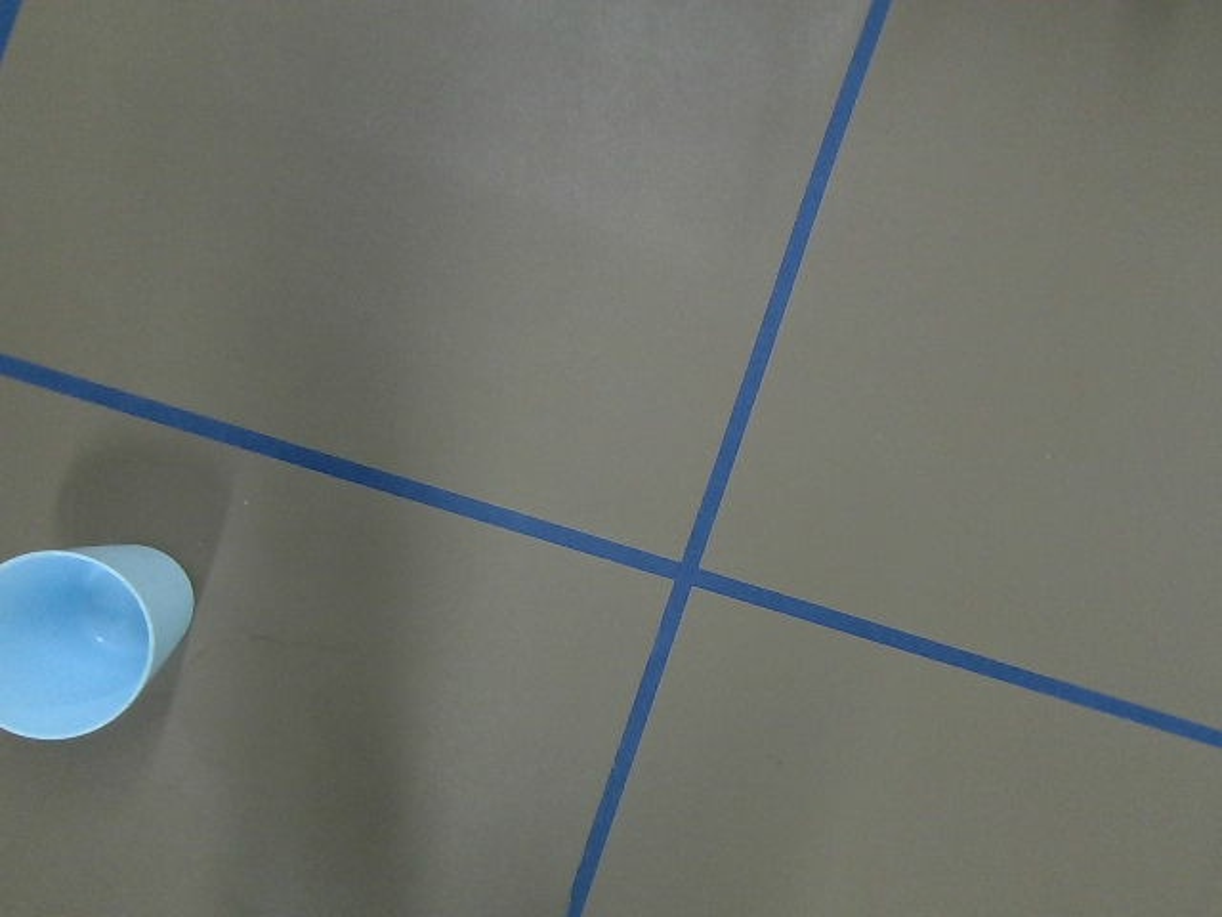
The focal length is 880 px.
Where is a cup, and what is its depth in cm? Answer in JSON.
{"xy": [96, 619], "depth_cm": 43.1}
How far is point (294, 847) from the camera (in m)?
0.45
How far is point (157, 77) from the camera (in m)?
0.42
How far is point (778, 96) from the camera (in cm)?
46.4
